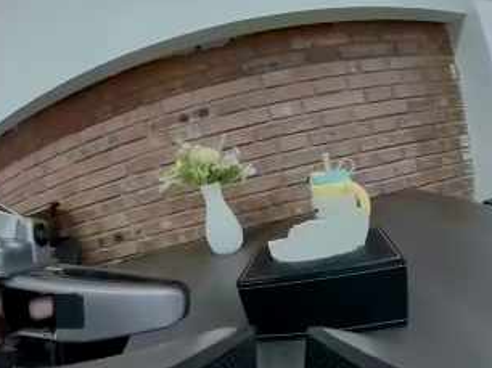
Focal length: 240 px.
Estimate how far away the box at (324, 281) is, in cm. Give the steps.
Physical span: about 20.0 cm
Endpoints: (239, 291), (405, 273)
Apparent span = sqrt((405 - 239)^2 + (291 - 273)^2) = 167 px
Depth = focal length * physical span / apparent span = 240 * 20.0 / 167 = 28.7 cm
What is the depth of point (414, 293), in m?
0.326
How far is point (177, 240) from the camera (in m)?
0.858
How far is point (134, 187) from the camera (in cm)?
80.6
